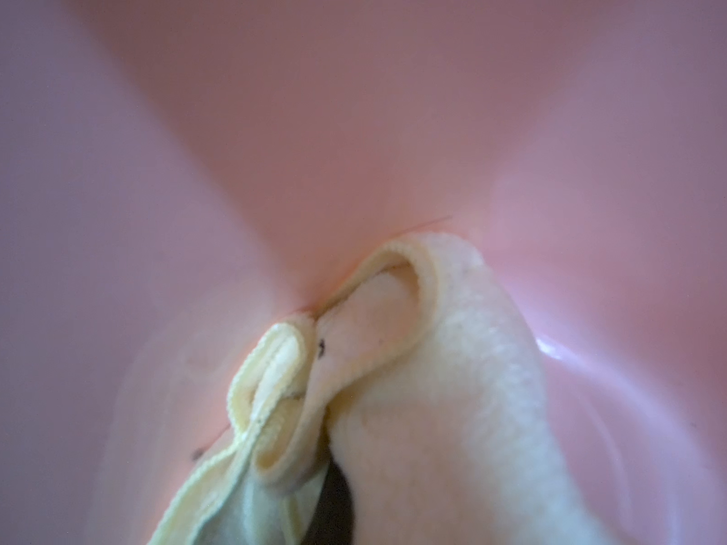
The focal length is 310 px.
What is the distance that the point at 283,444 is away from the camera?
8.1cm

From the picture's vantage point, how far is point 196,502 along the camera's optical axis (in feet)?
0.300

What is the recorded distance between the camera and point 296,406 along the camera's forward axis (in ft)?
0.281

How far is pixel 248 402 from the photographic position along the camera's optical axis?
0.098 m

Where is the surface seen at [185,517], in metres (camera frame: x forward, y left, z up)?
(0.092, 0.054, -0.069)

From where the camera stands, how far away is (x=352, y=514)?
0.062 m

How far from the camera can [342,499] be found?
65 mm

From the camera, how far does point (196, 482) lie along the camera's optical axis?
0.093 meters

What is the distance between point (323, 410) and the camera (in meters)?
0.076
